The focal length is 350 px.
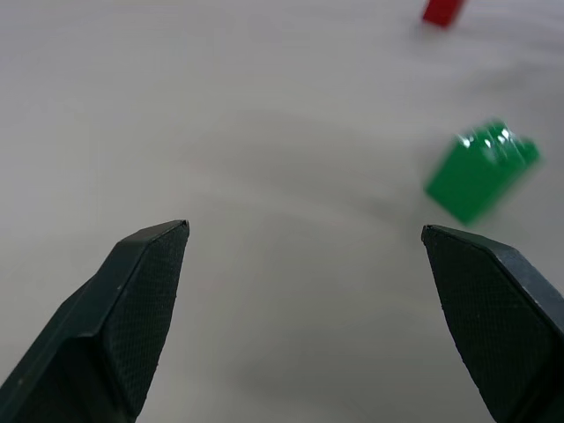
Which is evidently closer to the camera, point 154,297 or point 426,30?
point 154,297

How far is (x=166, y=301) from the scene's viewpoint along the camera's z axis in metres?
0.082

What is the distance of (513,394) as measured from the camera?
6.3 cm

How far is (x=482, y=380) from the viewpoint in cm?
7.1

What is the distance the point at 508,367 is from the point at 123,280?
7.4 centimetres

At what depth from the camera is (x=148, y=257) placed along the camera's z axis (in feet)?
0.236

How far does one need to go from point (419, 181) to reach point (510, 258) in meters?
0.131

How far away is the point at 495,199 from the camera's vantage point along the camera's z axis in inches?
6.77

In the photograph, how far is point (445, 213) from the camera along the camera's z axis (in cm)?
18.3

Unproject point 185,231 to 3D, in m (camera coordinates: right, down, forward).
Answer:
(-0.028, 0.005, 0.100)

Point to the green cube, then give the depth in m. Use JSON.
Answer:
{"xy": [480, 172], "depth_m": 0.170}

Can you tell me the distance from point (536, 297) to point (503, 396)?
2.1cm

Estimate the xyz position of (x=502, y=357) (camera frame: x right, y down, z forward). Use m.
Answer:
(0.043, 0.028, 0.066)

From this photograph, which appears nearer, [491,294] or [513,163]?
[491,294]

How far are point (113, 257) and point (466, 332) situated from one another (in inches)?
3.06

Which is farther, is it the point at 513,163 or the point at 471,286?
the point at 513,163

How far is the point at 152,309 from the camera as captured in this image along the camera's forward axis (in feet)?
0.241

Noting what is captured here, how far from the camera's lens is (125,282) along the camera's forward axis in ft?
0.208
